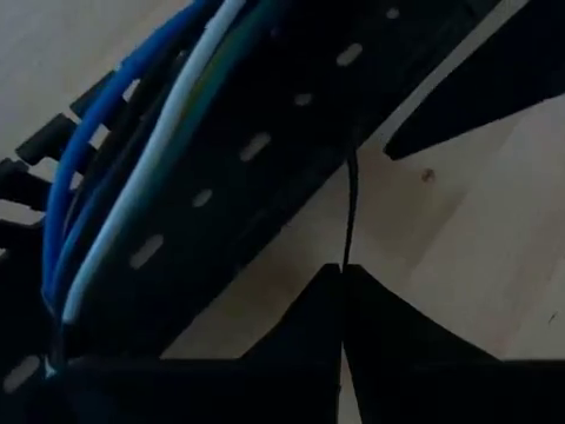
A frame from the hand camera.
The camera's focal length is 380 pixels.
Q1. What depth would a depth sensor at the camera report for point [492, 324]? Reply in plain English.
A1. The depth is 13.1 cm.

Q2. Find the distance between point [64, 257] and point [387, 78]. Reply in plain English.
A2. That's roughly 11.5 cm.

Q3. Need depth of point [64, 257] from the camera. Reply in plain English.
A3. Close to 8.7 cm.

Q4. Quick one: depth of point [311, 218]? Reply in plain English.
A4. Its depth is about 13.3 cm.

